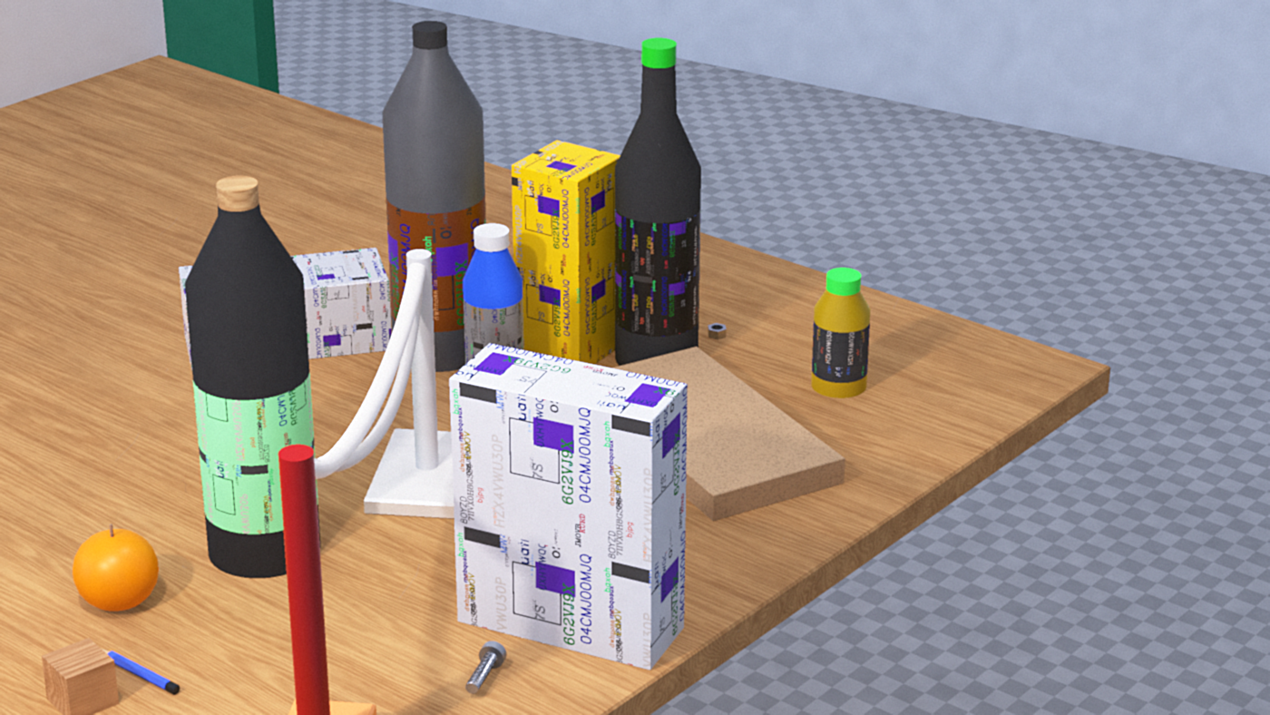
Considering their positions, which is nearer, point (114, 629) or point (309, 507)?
point (309, 507)

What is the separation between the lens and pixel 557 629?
1.797 metres

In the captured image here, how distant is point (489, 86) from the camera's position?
16.900 ft

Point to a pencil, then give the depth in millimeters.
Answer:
[144,672], 1760 millimeters

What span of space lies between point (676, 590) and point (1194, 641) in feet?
5.393

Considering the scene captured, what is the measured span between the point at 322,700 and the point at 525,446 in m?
0.235

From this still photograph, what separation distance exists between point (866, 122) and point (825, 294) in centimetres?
287.6

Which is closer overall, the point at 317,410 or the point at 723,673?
the point at 317,410

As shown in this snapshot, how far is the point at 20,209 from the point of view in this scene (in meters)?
2.534

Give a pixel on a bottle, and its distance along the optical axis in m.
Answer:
(434,182), 2.122 m

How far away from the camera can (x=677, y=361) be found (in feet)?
7.117

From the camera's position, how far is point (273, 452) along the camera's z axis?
1844 millimetres

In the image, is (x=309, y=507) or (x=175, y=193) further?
(x=175, y=193)

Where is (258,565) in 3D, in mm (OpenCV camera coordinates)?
(-290, 160, 1883)

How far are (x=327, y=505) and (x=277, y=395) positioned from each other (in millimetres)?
188

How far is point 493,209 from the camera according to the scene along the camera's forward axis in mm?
2538

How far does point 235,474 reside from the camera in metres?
1.848

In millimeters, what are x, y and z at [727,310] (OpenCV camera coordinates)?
(87, -44, 2321)

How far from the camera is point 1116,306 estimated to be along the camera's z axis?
4195 millimetres
